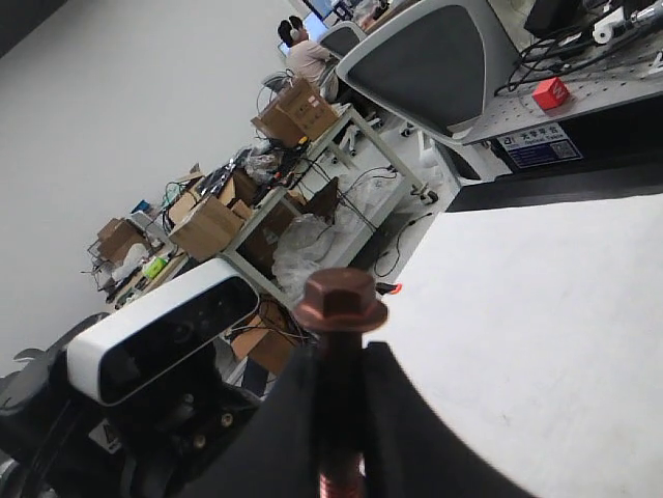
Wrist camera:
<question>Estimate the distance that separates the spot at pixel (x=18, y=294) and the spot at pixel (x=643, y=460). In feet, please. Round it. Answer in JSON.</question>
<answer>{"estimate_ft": 12}</answer>
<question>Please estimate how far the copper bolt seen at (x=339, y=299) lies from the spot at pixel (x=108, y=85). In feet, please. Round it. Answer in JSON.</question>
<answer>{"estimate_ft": 12}</answer>
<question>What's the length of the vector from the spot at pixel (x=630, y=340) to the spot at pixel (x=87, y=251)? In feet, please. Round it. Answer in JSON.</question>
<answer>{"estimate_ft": 11}</answer>
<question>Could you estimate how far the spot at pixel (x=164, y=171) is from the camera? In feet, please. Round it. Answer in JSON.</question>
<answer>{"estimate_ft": 11}</answer>
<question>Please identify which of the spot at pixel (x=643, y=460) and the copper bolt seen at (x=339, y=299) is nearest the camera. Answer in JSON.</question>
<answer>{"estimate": "copper bolt seen at (x=339, y=299)"}</answer>
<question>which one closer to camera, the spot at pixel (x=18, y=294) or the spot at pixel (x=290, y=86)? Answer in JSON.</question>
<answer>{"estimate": "spot at pixel (x=290, y=86)"}</answer>
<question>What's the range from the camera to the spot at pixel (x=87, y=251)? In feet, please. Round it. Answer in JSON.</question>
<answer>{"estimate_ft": 11}</answer>
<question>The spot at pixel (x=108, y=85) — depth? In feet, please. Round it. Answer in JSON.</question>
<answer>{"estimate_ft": 11}</answer>
